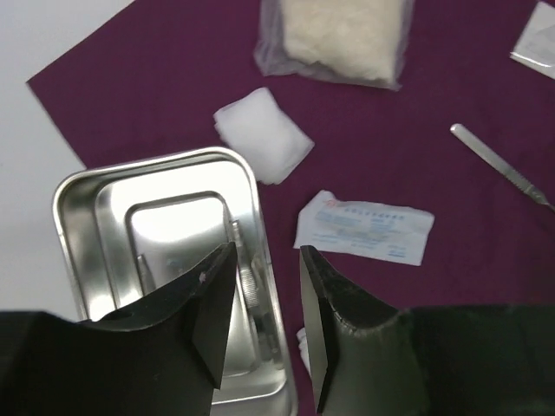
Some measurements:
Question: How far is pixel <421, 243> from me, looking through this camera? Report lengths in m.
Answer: Its depth is about 0.293 metres.

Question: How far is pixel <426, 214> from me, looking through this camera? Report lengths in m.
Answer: Its depth is about 0.288 metres.

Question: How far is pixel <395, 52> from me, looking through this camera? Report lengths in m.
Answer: Its depth is about 0.259 metres.

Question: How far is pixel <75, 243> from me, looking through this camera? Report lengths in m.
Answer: Its depth is about 0.270 metres.

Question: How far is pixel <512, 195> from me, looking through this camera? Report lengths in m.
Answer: Its depth is about 0.290 metres.

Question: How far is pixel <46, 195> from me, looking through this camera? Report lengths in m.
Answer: Its depth is about 0.300 metres.

